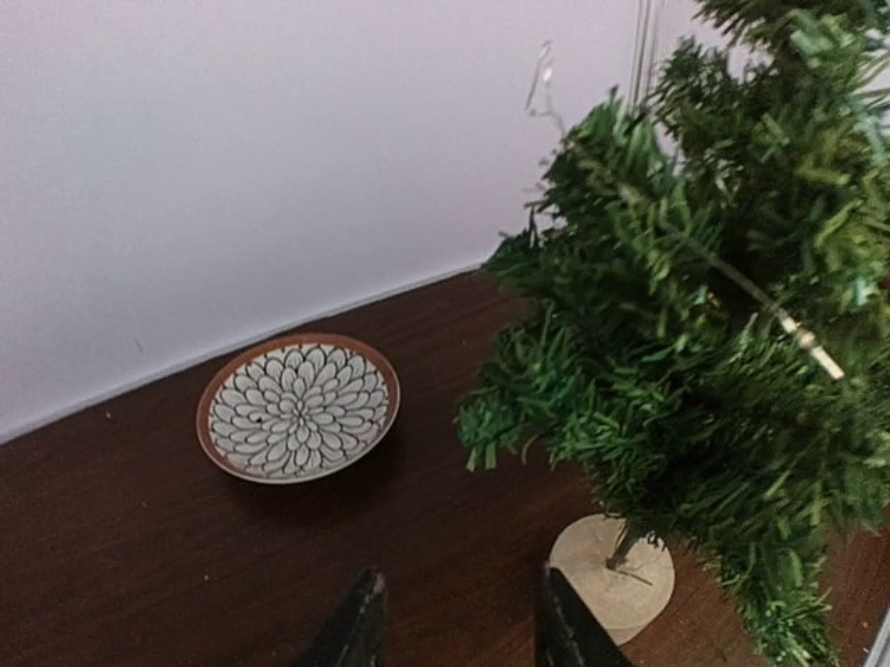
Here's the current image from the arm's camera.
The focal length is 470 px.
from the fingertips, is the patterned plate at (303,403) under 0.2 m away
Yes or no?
No.
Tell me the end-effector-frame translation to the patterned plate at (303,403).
Left 0.164 m, down 0.158 m, forward 0.337 m.
